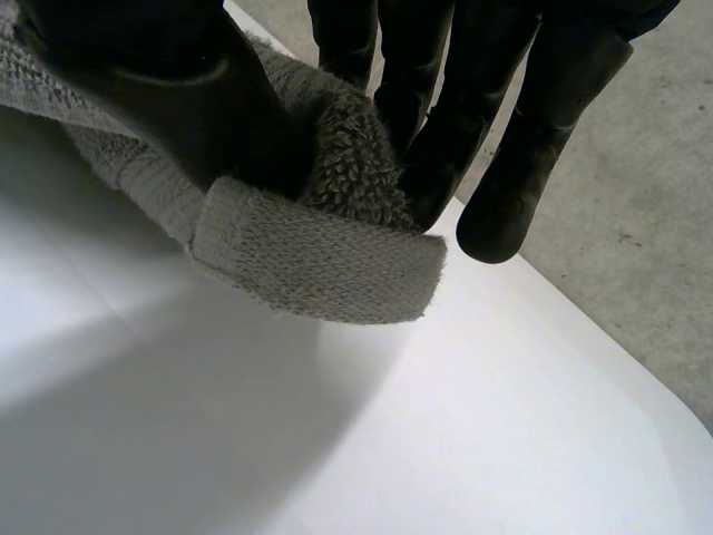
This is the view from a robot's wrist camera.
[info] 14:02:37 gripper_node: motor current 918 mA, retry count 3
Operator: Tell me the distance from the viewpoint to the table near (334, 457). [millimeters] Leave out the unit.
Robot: 169
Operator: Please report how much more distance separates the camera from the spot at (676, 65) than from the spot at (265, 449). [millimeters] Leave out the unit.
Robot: 341
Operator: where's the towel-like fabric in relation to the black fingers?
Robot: The grey fabric is held between the black fingers, above the white surface.
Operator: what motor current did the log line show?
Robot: The motor current was 918 mA.
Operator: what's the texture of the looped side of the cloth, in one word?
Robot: fuzzy
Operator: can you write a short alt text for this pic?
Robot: A black robotic hand gripping a grey towel over a white tabletop.
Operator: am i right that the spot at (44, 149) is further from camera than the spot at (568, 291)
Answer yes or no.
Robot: no
